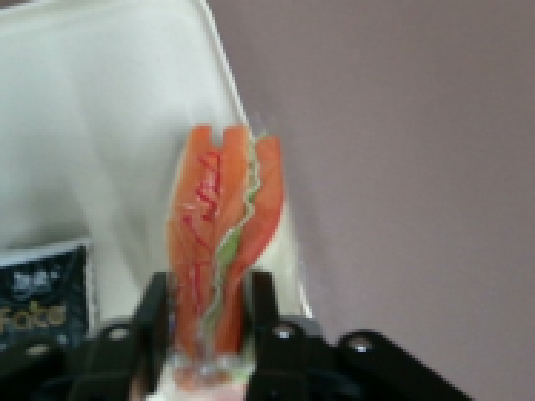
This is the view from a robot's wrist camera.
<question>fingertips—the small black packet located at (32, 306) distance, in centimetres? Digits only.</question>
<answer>11.5</answer>
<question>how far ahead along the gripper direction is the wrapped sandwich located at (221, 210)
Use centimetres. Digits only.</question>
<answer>1.9</answer>
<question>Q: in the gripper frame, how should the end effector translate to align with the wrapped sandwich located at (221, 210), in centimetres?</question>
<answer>right 0.1 and up 2.4</answer>
